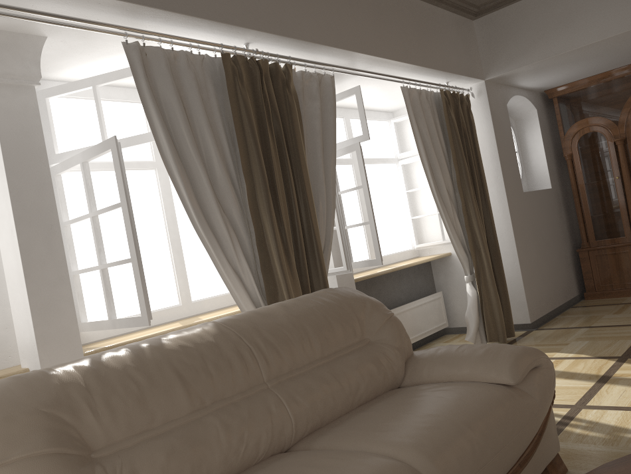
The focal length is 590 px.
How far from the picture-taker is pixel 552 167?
251 inches

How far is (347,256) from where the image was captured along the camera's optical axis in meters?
4.03

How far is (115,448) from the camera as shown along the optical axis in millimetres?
1614

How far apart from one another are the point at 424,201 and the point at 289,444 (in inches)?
165

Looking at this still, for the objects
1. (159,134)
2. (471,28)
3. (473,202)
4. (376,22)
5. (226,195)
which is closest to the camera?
(159,134)

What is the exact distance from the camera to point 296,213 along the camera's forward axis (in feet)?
11.0

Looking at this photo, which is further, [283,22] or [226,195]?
[283,22]

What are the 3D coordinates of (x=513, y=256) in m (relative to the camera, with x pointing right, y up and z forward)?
(1.80, -0.18, 5.35)

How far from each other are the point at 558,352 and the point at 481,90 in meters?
2.44

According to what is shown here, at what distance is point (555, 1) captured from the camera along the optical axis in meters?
4.88

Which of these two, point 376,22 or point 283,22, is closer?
point 283,22

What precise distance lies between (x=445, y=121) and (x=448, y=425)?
3608 millimetres

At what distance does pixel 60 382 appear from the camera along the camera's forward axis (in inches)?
65.1

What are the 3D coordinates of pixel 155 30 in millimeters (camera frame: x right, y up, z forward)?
(-796, 1022, 2934)

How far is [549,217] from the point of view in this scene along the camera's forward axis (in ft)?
19.9

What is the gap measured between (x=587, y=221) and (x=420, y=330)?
2.36 m

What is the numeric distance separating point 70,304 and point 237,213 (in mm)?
921

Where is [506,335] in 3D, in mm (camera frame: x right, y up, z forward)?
(1659, -854, 5099)

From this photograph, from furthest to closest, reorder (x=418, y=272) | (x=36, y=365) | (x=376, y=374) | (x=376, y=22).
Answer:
(x=418, y=272) → (x=376, y=22) → (x=36, y=365) → (x=376, y=374)

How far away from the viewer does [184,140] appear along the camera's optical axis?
2.92 meters

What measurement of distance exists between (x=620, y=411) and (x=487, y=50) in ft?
11.4

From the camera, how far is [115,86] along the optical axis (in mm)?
3648

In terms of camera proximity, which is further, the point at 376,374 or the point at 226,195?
the point at 226,195
